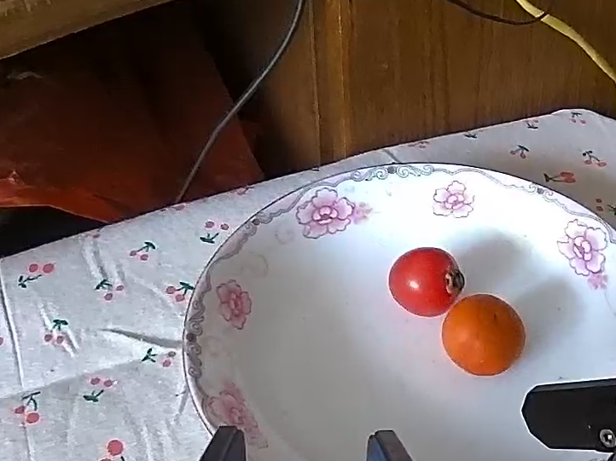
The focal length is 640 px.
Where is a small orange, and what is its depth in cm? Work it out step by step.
Position in the image: (480, 333)
Opposite edges: (454, 363), (510, 306)
Size in the image = sqrt((510 - 454)^2 + (363 - 306)^2) = 80 px
True size: about 3.0 cm
Depth = focal length * true size / size in the image = 640 * 3.0 / 80 = 24.0 cm
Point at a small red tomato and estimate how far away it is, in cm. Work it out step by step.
Position in the image: (423, 279)
Opposite edges: (401, 305), (451, 256)
Size in the image = sqrt((451 - 401)^2 + (305 - 256)^2) = 70 px
True size: about 2.9 cm
Depth = focal length * true size / size in the image = 640 * 2.9 / 70 = 26.5 cm
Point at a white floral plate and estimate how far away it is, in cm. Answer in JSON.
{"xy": [300, 348], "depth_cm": 25.2}
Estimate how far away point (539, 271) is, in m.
0.266
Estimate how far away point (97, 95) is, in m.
0.358
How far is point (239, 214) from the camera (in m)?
0.309
